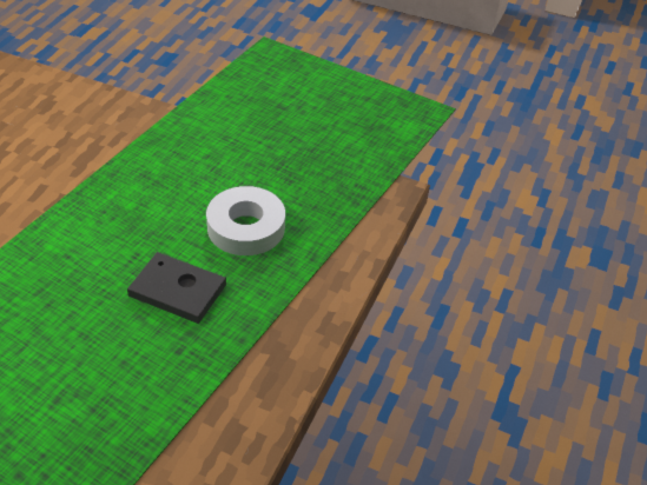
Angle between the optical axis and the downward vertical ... 45°
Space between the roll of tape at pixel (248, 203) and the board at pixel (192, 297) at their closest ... 3 centimeters
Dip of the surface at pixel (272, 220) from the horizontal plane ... 0°
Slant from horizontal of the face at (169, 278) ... 0°
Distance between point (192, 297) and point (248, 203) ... 12 centimeters
